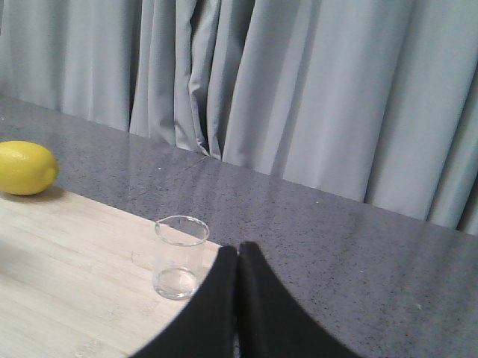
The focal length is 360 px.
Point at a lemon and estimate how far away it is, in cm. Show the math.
Location: (28, 165)
Edges: (29, 142), (29, 194)
Apparent size = 194 - 142 = 52 px
Actual size ≈ 6.2 cm
Distance = focal length × actual size / apparent size = 360 × 6.2 / 52 = 42.9 cm
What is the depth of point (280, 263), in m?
0.450
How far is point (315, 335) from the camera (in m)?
0.067
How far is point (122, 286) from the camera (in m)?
0.337
